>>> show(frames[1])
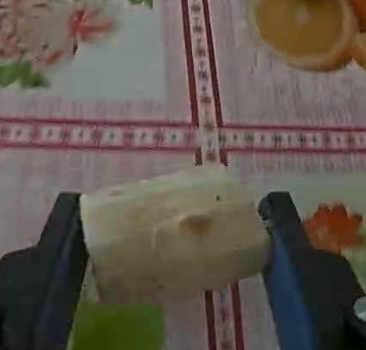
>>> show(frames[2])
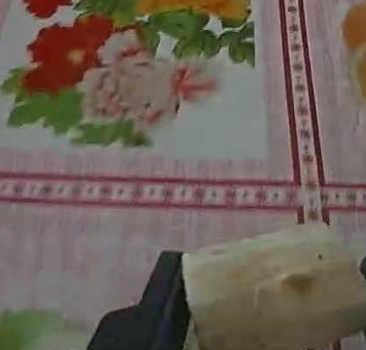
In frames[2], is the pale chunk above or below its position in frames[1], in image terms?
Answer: Below
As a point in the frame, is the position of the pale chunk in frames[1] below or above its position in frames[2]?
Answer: Above
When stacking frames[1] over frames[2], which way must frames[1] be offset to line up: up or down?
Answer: Down
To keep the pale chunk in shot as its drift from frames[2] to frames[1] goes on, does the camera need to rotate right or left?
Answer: Left
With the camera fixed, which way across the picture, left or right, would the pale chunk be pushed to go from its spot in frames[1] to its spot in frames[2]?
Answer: Right
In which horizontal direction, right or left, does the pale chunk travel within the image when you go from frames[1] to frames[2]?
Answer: Right
